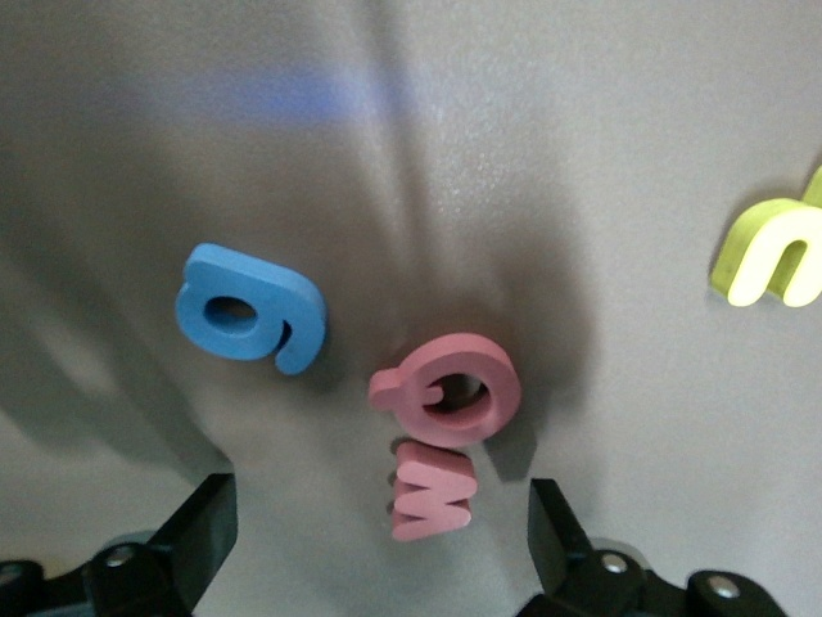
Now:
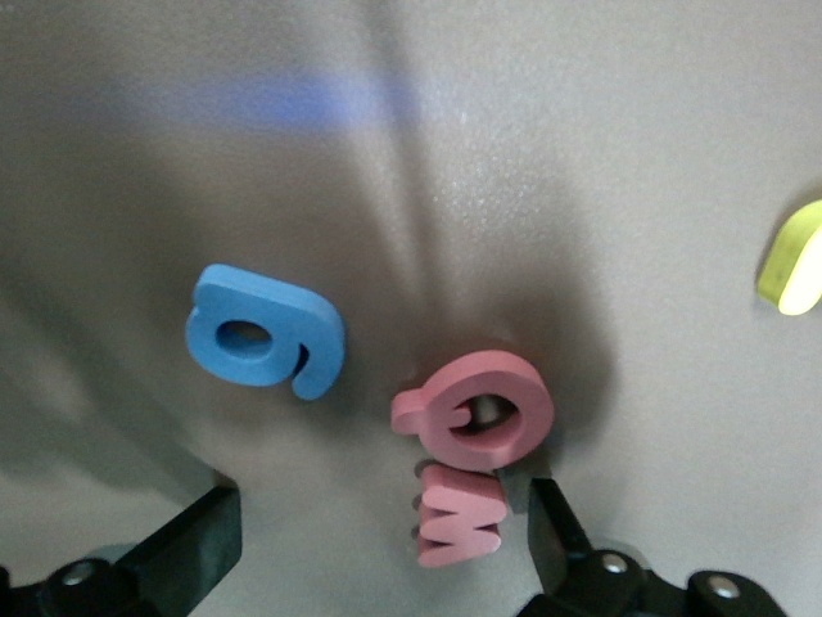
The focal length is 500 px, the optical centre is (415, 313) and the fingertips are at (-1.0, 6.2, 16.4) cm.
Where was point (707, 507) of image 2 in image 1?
[666, 489]
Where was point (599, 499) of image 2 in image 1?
[565, 479]
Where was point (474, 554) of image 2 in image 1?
[445, 529]
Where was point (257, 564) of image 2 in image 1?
[244, 536]
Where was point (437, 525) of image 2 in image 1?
[410, 499]
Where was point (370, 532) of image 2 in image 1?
[347, 506]
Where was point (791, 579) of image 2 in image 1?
[746, 560]
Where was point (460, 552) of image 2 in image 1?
[432, 526]
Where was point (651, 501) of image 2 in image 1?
[614, 482]
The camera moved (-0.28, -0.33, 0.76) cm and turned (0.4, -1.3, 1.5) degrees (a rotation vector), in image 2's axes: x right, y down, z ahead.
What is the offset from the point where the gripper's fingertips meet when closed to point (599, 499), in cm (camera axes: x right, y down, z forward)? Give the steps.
Match in image 1: (565, 479)
Lens distortion: small
With the camera's turn undone = (565, 479) rotated by (-0.4, 1.3, -1.5) degrees = (582, 480)
Shift in y = 480 - 499 = -19 px
Pixels from centre = 480 - 313 = 167 px
Depth = (focal length · move down - pixels from centre · move ahead) / shift = (500 · (-0.33) - 167 · 0.76) / (-19) = (-165 - 126.92) / (-19) = -291.92 / (-19) = 15.4 cm
Right of the camera = (x - centre x) · depth / focal length = (599 - 415) · 15.4 / 500 = 5.7 cm
Down from the camera = (y - centre y) · depth / focal length = (499 - 313) · 15.4 / 500 = 5.7 cm
From the fingertips = (right, down, depth) - fingertips = (5.7, 5.7, 15.4) - (-1.0, 6.2, 16.4) = (6.7, -0.5, -1.0) cm
Between the fingers? no
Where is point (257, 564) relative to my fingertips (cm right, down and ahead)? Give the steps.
Match in image 1: (244, 536)
Lens distortion: small
With the camera's turn undone = (244, 536) rotated by (-0.4, 1.3, -1.5) degrees = (262, 543)
Shift in y = 543 - 564 = -21 px
Pixels from centre = 543 - 313 = 230 px
Depth = (focal length · move down - pixels from centre · move ahead) / shift = (500 · (-0.33) - 230 · 0.76) / (-21) = (-165 - 174.8) / (-21) = -339.8 / (-21) = 16.2 cm
Right of the camera = (x - centre x) · depth / focal length = (257 - 415) · 16.2 / 500 = -5.1 cm
Down from the camera = (y - centre y) · depth / focal length = (564 - 313) · 16.2 / 500 = 8.1 cm
From the fingertips = (right, down, depth) - fingertips = (-5.1, 8.1, 16.2) - (-1.0, 6.2, 16.4) = (-4.1, 1.9, -0.2) cm
Between the fingers? no
